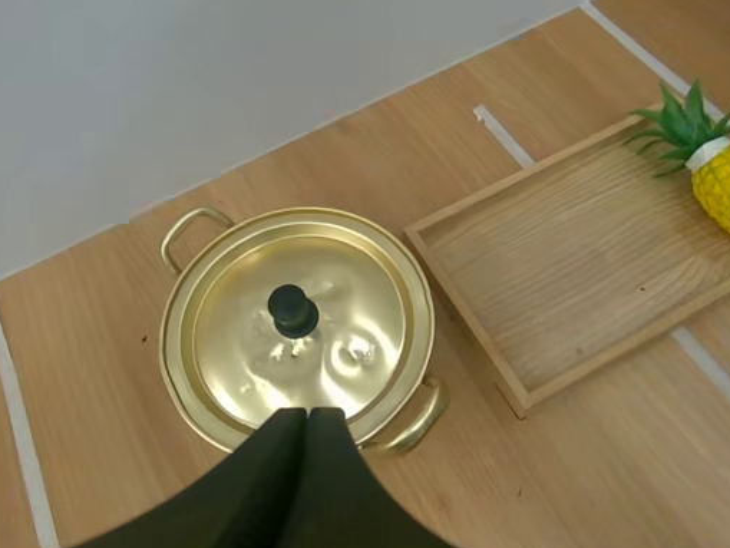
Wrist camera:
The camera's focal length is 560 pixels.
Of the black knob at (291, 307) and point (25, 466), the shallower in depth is the black knob at (291, 307).
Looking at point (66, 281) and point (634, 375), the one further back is point (66, 281).
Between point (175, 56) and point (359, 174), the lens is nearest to point (175, 56).
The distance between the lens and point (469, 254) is 43cm.
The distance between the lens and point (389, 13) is 45cm.
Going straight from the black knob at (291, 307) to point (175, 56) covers 21cm.
